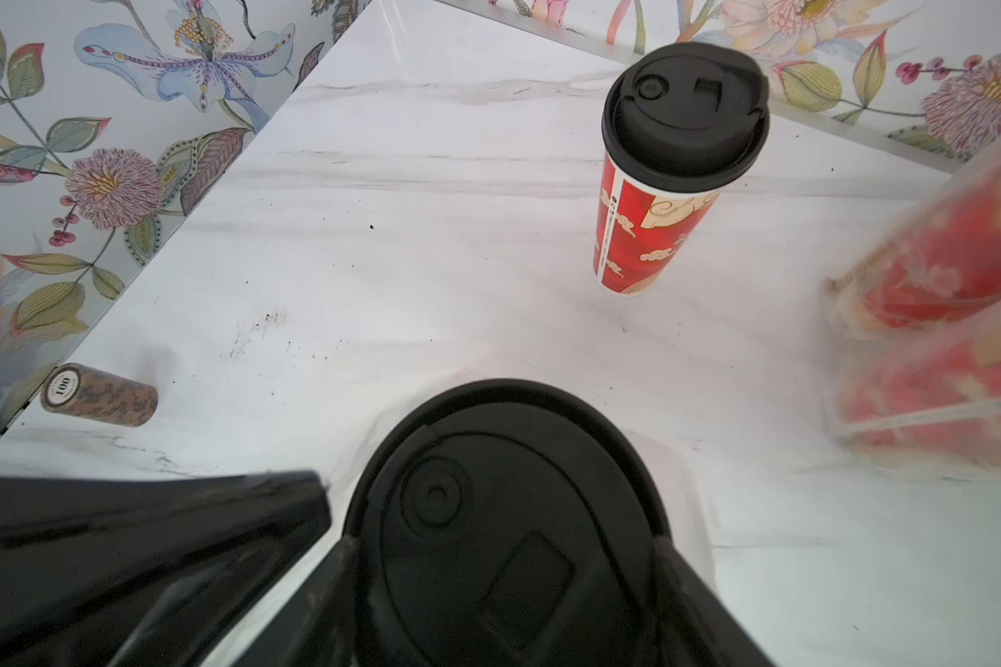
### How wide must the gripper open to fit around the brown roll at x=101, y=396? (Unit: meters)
0.041 m

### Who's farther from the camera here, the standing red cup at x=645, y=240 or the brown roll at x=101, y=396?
the brown roll

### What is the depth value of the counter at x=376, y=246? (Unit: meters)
0.417 m

